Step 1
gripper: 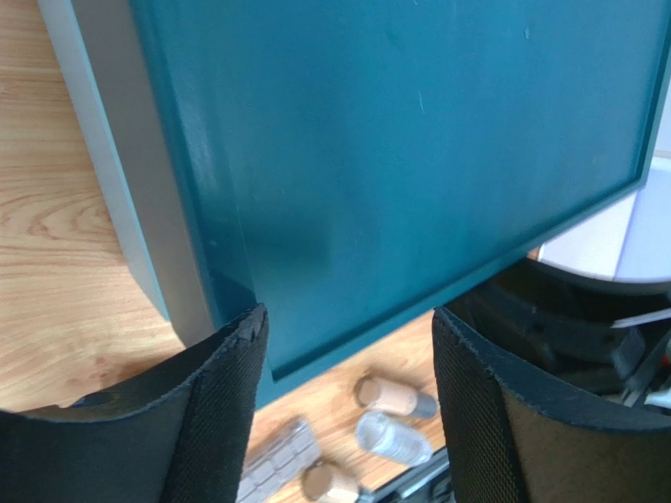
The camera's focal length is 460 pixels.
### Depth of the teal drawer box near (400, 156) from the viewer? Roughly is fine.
~174 mm

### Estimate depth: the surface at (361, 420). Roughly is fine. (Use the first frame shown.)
~470 mm

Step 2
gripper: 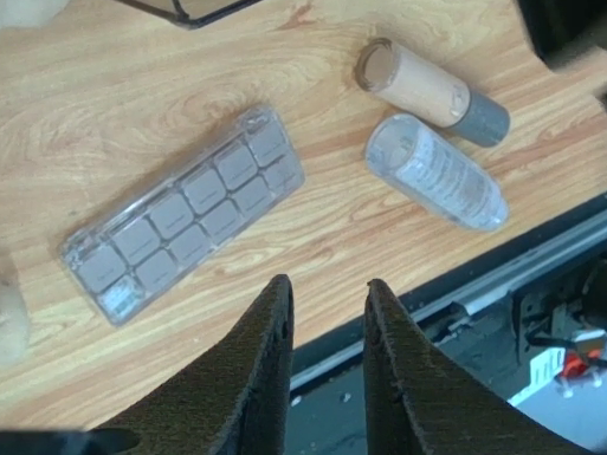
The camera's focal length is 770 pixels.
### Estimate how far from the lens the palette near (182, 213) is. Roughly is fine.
~388 mm

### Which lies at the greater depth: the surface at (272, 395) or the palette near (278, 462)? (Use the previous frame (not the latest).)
the palette near (278, 462)

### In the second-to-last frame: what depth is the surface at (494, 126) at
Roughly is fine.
~203 mm

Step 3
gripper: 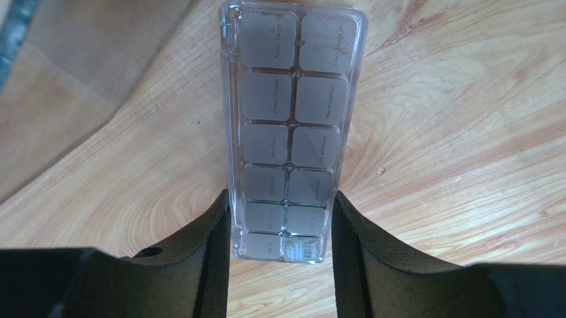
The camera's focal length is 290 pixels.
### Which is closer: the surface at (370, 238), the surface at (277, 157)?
the surface at (370, 238)

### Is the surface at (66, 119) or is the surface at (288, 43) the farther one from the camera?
the surface at (66, 119)

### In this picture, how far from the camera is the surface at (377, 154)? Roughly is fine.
~138 mm

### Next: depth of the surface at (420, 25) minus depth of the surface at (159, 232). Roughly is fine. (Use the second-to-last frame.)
~68 mm

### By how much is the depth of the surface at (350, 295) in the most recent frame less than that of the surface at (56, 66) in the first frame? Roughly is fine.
138 mm

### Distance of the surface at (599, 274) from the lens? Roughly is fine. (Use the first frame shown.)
~726 mm

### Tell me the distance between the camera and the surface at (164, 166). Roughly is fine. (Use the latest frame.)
~146 mm

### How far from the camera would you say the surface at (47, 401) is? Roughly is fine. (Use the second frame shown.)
~396 mm

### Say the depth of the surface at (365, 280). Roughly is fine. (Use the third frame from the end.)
~183 mm

